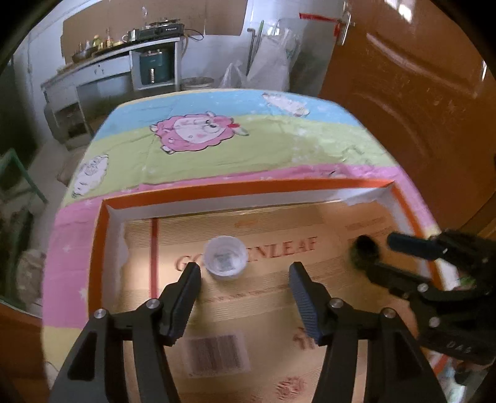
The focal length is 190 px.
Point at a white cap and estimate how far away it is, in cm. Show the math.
Position in the image: (224, 254)
Edge pixels: (203, 256), (247, 258)
Span in the image = sqrt((247 - 203)**2 + (258 - 256)**2) = 44 px
True span ~ 3.0 cm
Depth = focal length * true span / span in the image = 190 * 3.0 / 44 = 13.0 cm
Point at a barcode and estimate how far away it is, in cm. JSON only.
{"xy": [216, 356], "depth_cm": 9.5}
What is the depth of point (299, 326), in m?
0.112
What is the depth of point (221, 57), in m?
1.259
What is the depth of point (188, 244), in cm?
14.0
